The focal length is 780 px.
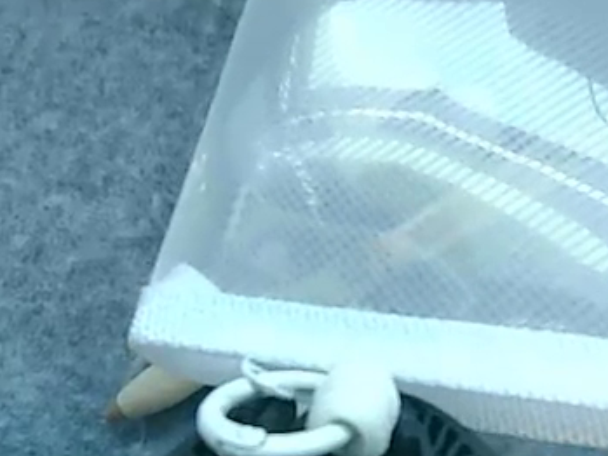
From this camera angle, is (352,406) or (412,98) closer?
(352,406)

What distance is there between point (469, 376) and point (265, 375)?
30mm

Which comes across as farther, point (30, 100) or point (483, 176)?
point (30, 100)

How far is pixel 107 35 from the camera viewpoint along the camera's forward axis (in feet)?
0.76

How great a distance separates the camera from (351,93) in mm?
178

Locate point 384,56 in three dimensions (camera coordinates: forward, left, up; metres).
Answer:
(0.182, -0.019, 0.039)

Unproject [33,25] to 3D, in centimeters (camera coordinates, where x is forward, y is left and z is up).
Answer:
(24.1, 7.8, 5.9)

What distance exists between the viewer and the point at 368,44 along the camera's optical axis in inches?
7.26

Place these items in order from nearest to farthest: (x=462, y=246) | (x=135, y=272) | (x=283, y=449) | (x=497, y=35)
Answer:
(x=283, y=449)
(x=462, y=246)
(x=497, y=35)
(x=135, y=272)

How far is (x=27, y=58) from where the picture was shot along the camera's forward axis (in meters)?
0.24

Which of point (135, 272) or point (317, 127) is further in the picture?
point (135, 272)

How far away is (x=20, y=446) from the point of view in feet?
0.67

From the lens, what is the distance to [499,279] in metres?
0.15

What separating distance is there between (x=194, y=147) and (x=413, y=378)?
0.12m

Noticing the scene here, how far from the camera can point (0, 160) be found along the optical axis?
0.23m

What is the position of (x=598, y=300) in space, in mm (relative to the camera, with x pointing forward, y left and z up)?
(142, -55, -13)

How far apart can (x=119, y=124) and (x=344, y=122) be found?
7.6 cm

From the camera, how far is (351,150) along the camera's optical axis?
16.8 cm

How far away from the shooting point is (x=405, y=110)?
173mm

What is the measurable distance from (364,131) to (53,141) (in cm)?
10.0

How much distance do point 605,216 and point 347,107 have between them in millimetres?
61

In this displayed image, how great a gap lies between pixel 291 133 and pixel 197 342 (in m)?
0.06

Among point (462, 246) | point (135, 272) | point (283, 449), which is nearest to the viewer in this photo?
point (283, 449)
